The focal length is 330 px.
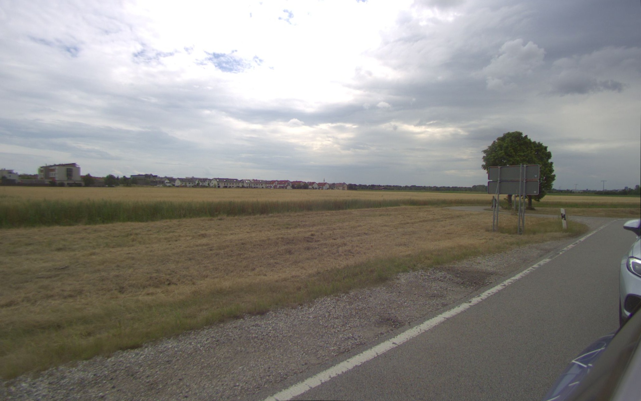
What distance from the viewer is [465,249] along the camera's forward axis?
862 centimetres

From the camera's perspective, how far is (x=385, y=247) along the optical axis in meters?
9.62

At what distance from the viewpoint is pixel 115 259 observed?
739 centimetres

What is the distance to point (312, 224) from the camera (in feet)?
52.4

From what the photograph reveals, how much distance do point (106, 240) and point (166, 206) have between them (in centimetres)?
756

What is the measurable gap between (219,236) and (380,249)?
560cm

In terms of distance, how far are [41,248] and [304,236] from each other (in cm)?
739

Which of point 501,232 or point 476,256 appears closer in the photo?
point 476,256

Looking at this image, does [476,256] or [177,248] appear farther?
[177,248]

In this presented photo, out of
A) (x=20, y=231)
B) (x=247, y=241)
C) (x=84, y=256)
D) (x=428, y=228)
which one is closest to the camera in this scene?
(x=84, y=256)

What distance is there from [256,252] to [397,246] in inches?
163

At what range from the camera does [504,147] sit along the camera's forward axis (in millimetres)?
34831

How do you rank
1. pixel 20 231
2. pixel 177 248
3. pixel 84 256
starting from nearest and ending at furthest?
pixel 84 256 < pixel 177 248 < pixel 20 231

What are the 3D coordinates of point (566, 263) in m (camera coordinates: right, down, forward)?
(5.44, 1.41, 7.21)

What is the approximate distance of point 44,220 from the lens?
527 inches

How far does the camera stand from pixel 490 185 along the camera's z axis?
15.6 m

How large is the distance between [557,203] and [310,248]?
55.2 m

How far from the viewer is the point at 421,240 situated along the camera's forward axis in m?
11.2

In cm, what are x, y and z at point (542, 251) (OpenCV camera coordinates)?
(620, 143, 909)

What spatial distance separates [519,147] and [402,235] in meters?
30.6

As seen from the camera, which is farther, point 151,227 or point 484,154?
point 484,154

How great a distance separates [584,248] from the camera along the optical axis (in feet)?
30.8

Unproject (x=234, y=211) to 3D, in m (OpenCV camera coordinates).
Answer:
(-5.12, 0.88, 20.82)
